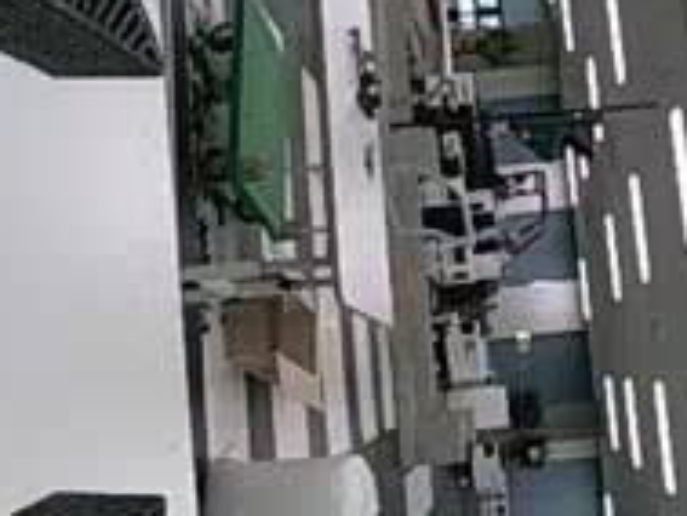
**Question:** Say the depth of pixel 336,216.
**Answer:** It's roughly 1.471 m from the lens.

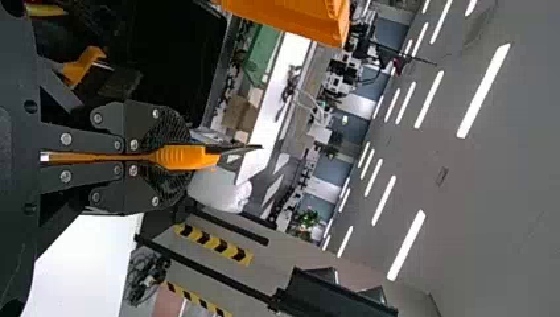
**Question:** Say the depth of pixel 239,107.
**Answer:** It's roughly 2.904 m from the lens.

